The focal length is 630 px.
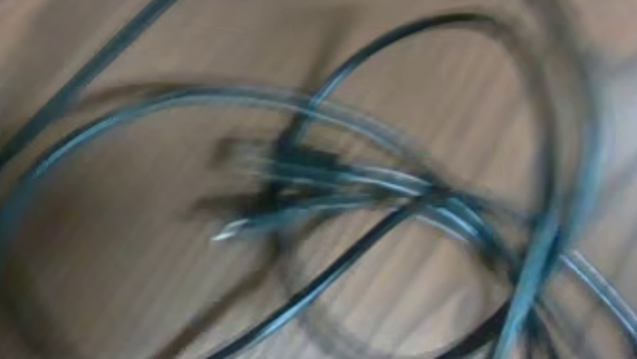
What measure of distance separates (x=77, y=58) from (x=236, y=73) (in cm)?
5.7

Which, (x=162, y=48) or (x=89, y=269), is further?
(x=162, y=48)

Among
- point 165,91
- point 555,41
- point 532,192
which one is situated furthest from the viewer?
point 555,41

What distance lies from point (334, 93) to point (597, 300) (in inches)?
5.24

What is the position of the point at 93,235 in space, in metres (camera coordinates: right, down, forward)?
(-0.074, 0.018, 0.197)

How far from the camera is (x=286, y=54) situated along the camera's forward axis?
0.24 metres

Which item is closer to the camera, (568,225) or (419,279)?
(419,279)

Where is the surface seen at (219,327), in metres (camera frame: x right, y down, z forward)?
(-0.033, 0.049, 0.203)

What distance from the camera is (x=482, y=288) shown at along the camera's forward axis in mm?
242

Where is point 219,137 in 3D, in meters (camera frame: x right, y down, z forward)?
(-0.036, -0.015, 0.221)

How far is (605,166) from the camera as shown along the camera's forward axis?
27.9 centimetres

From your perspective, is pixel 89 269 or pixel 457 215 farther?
pixel 457 215

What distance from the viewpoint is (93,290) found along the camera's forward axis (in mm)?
192

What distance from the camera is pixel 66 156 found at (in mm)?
200

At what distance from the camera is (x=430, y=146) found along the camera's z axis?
0.823 feet

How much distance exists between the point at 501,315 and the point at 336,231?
7.1cm

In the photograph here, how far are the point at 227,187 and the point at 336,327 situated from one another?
0.203ft

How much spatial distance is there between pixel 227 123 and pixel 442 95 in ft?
0.30

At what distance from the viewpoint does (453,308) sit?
236 millimetres

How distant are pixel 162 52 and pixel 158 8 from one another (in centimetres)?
1.8

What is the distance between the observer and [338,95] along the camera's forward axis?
9.56 inches

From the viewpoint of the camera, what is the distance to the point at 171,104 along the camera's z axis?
0.22 meters

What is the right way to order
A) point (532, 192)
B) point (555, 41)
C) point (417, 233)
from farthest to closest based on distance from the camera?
point (555, 41) > point (532, 192) > point (417, 233)
